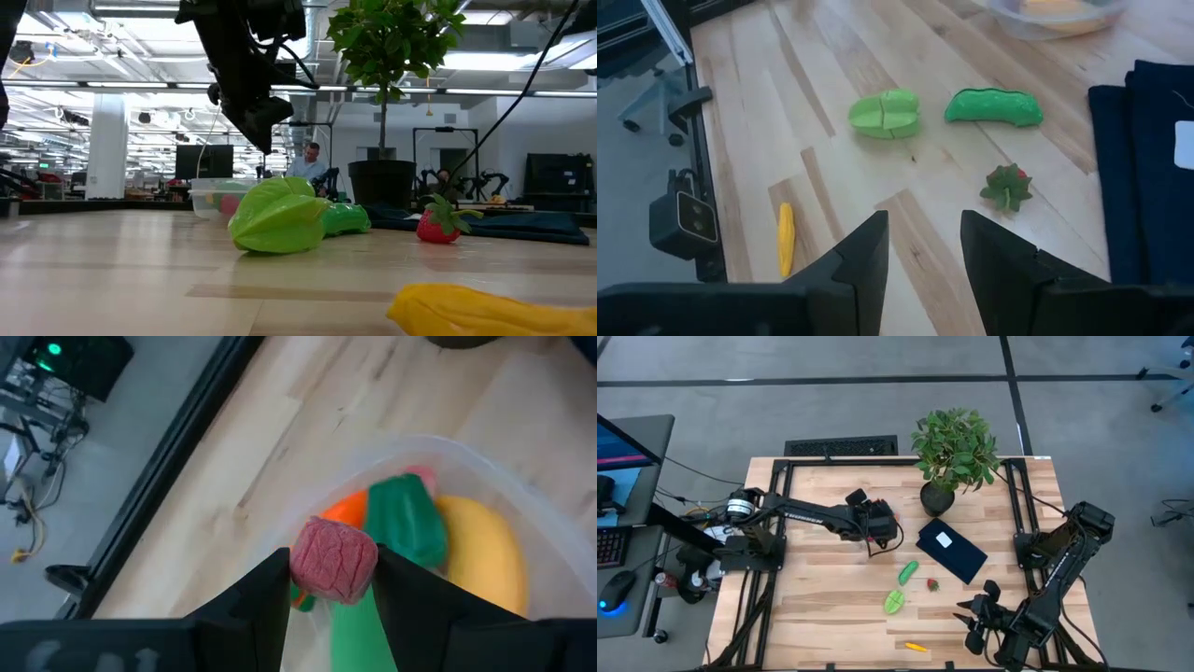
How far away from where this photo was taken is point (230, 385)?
12.68 inches

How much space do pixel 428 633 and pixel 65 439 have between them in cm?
306.9

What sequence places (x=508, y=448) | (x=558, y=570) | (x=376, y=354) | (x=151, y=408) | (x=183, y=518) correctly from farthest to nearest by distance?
(x=151, y=408), (x=183, y=518), (x=376, y=354), (x=508, y=448), (x=558, y=570)

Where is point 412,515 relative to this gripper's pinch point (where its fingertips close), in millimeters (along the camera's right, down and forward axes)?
(47, -15, 44)

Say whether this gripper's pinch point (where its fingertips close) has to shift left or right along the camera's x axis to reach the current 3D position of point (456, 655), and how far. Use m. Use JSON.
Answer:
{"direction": "right", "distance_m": 0.019}

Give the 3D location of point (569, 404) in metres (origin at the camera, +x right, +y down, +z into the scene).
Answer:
(0.162, -0.062, 0.181)

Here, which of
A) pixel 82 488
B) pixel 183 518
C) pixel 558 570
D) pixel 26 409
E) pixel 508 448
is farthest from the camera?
pixel 26 409

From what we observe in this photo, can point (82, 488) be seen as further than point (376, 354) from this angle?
Yes

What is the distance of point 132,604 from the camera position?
0.317m

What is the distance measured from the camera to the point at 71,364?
80.71 inches

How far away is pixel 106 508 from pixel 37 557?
0.829 m

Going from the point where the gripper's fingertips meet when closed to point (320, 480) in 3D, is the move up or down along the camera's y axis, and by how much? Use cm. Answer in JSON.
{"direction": "up", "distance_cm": 4.0}

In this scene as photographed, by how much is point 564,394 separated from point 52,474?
311.1cm

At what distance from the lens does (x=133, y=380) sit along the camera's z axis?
2154mm

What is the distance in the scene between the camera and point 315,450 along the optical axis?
25.8cm

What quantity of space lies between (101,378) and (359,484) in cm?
266.1

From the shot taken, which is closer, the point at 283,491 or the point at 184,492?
the point at 283,491

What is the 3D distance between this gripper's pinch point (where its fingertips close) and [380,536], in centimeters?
5.9

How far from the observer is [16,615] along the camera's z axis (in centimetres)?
214.1

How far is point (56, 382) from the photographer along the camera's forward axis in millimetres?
2354

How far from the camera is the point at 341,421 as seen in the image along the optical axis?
9.93 inches

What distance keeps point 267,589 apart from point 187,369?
2.102 metres

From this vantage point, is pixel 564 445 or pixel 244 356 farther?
pixel 244 356

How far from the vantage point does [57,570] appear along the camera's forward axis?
0.343m

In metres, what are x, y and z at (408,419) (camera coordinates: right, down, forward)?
(0.080, -0.066, 0.226)

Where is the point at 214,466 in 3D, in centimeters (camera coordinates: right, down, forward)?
(-9.0, -4.2, 31.0)

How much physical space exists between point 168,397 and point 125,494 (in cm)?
66.0
